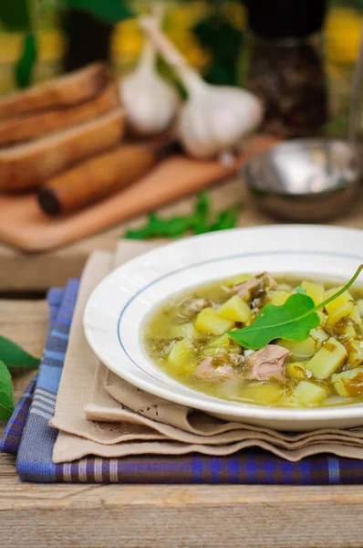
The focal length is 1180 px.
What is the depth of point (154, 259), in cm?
79.0
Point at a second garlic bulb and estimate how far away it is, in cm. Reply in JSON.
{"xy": [148, 97], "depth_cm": 108.7}
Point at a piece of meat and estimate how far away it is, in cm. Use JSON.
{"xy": [219, 368], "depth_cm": 69.1}
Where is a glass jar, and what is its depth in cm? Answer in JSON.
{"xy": [288, 83], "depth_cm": 111.4}
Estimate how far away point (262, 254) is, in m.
0.811
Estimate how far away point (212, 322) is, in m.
0.732
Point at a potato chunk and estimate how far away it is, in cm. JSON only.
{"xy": [327, 359], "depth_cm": 69.2}
